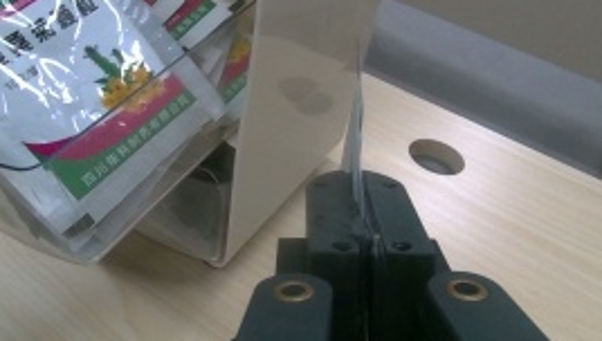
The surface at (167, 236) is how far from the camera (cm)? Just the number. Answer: 26.3
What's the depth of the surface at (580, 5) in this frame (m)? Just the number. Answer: 1.298
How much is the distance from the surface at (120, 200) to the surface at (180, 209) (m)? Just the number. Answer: 0.080
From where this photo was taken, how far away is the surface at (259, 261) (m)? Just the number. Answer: 0.301
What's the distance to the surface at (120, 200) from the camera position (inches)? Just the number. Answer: 6.7
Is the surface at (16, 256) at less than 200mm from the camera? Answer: no
